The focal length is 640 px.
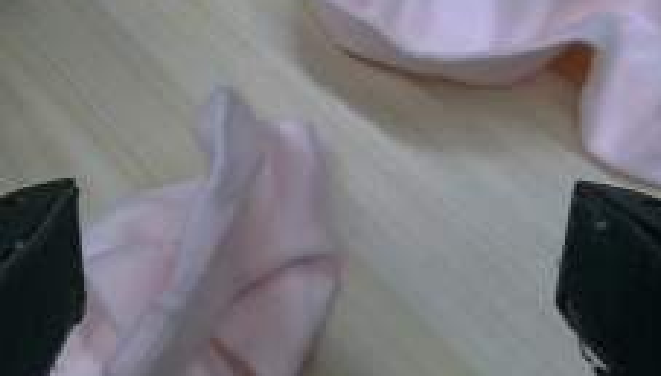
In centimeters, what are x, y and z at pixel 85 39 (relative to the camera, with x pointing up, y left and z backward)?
(5.3, 8.7, -21.5)

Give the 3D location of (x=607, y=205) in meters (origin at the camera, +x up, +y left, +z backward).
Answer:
(-0.002, -0.036, -0.087)

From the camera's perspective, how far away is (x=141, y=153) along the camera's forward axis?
0.196 m

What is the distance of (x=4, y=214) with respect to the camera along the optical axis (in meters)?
0.081

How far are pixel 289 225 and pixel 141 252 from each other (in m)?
0.043

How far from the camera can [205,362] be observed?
16.9 centimetres

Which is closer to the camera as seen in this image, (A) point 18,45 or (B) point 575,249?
(B) point 575,249

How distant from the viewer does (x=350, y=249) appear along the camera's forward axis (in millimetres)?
181

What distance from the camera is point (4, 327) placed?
0.230ft

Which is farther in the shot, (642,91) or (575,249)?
(642,91)

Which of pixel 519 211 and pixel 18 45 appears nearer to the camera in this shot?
pixel 519 211

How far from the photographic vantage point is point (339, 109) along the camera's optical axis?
7.86 inches

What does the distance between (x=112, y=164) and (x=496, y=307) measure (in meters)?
0.121

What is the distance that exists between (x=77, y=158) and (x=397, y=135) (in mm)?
101

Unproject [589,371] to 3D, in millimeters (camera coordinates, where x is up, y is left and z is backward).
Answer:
(-46, -64, -166)

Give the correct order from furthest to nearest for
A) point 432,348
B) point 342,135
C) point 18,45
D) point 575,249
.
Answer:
point 18,45
point 342,135
point 432,348
point 575,249

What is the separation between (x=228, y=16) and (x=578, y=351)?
0.489 feet

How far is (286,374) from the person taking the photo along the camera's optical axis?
167mm

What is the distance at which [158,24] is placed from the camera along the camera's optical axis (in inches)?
8.53

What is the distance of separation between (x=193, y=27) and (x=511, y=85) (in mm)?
107

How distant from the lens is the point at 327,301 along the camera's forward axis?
0.175 meters

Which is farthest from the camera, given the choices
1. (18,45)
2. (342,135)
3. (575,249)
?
(18,45)

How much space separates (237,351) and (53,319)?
3.55 inches
